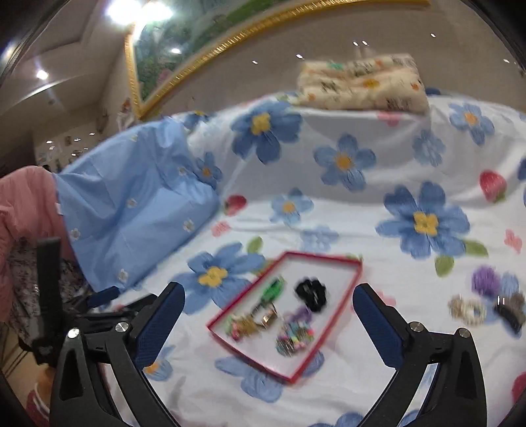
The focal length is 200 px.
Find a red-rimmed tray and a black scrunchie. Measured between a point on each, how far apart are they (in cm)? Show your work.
Red-rimmed tray: at (357, 274), depth ≈ 36.8 cm
Black scrunchie: at (311, 292), depth ≈ 38.1 cm
Difference in the image plane ≈ 9.9 cm
Depth difference = 38.1 − 36.8 = 1.3 cm
Total distance = √(difference in the image plane² + depth difference²) = √(9.9² + 1.3²) = 10.0 cm
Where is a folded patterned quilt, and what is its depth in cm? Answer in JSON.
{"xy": [362, 84], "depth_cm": 47.1}
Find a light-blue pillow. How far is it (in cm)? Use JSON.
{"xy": [131, 204], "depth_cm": 71.8}
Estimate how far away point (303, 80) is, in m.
0.568
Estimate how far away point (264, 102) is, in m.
0.646
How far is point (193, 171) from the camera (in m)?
0.874
